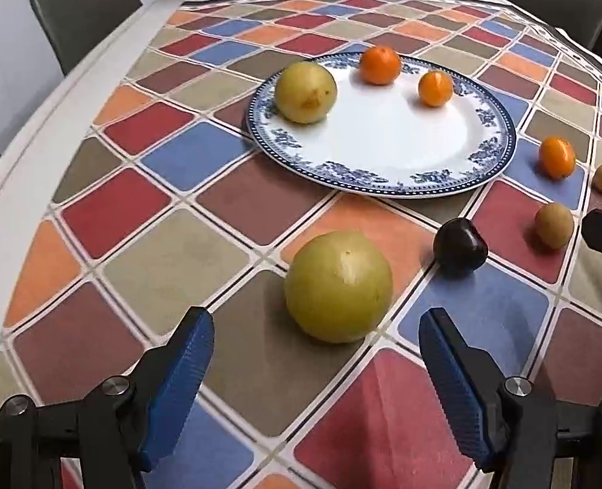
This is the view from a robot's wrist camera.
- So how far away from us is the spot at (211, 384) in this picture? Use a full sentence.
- The image puts the spot at (211, 384) at a depth of 15.7 centimeters.
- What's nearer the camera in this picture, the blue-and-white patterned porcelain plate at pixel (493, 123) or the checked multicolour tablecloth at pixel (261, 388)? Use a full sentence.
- Of the blue-and-white patterned porcelain plate at pixel (493, 123) and the checked multicolour tablecloth at pixel (261, 388), the one in front from the camera's view is the checked multicolour tablecloth.
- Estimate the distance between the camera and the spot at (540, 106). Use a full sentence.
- The spot at (540, 106) is at a depth of 30.6 centimeters.
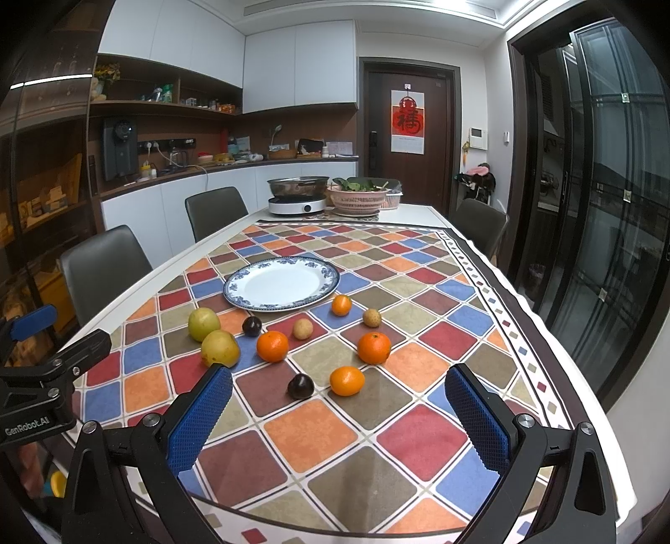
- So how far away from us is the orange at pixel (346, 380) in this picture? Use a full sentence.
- The image puts the orange at pixel (346, 380) at a depth of 24.6 centimeters.
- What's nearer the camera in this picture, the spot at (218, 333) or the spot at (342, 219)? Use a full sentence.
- Of the spot at (218, 333) and the spot at (342, 219), the one in front from the camera's view is the spot at (218, 333).
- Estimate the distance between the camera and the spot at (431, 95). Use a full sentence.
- The spot at (431, 95) is at a depth of 188.9 centimeters.
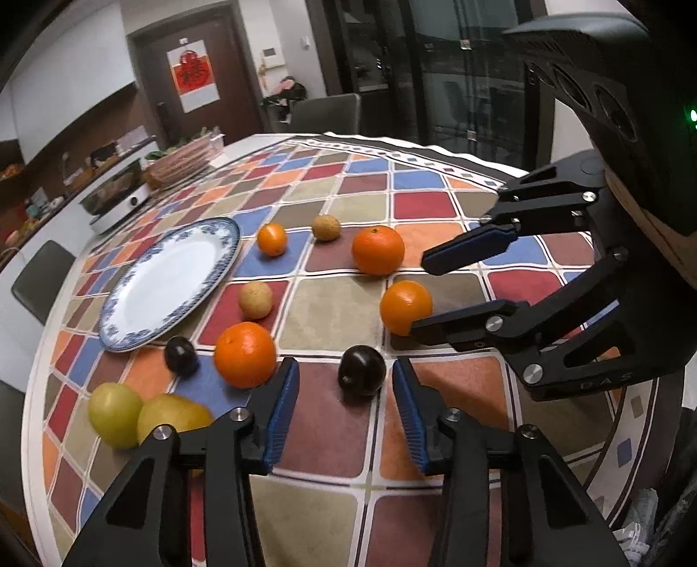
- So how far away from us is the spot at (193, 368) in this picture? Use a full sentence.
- The image puts the spot at (193, 368) at a depth of 16.4 centimeters.
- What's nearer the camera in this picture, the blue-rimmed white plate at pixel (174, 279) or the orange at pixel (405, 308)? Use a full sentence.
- Of the blue-rimmed white plate at pixel (174, 279) and the orange at pixel (405, 308), the one in front from the camera's view is the orange.
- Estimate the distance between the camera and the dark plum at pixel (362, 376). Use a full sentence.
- The dark plum at pixel (362, 376) is at a depth of 12.8 centimeters.
